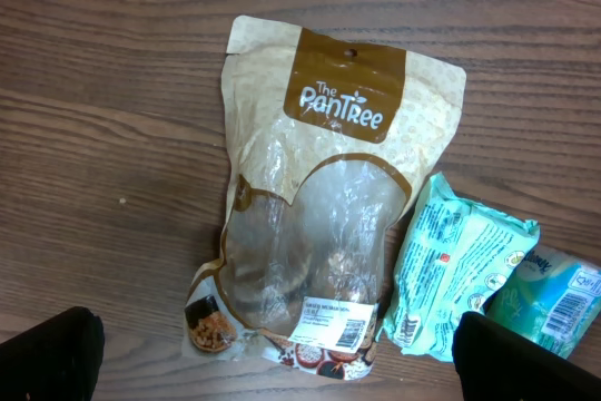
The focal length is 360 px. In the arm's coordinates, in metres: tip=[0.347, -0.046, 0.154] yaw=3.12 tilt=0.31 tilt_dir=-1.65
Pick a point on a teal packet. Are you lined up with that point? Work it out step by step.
Teal packet: pixel (468, 243)
Going straight down, the gripper lands at: (268, 228)
Gap right in the picture ≈ 0.125 m
Gap up in the picture ≈ -0.011 m
Picture right, in the arm's axes = (cos(yaw), sin(yaw)) = (cos(3.12), sin(3.12)) = (-1.000, 0.022)
Picture up, in the arm's axes = (-sin(yaw), cos(yaw)) = (-0.022, -1.000)
Move = gap right × picture right + gap up × picture up = 0.125 × (-1.000, 0.022) + (-0.011) × (-0.022, -1.000) = (-0.125, 0.014) m
Target = tip + move = (0.347, -0.046) + (-0.125, 0.014) = (0.222, -0.032) m
Length of the move = √((-0.125)² + 0.014²) = 0.126 m
Lined up (within 0.02 m)? 0.126 ≥ 0.02, so no
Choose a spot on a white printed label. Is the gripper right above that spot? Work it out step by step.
White printed label: pixel (332, 326)
Going straight down, the gripper lands at: (268, 228)
Gap right in the picture ≈ 0.040 m
Gap up in the picture ≈ -0.065 m
Picture right, in the arm's axes = (cos(yaw), sin(yaw)) = (cos(3.12), sin(3.12)) = (-1.000, 0.022)
Picture up, in the arm's axes = (-sin(yaw), cos(yaw)) = (-0.022, -1.000)
Move = gap right × picture right + gap up × picture up = 0.040 × (-1.000, 0.022) + (-0.065) × (-0.022, -1.000) = (-0.039, 0.066) m
Target = tip + move = (0.347, -0.046) + (-0.039, 0.066) = (0.308, 0.020) m
Length of the move = √((-0.039)² + 0.066²) = 0.077 m
Lined up (within 0.02 m)? 0.077 ≥ 0.02, so no
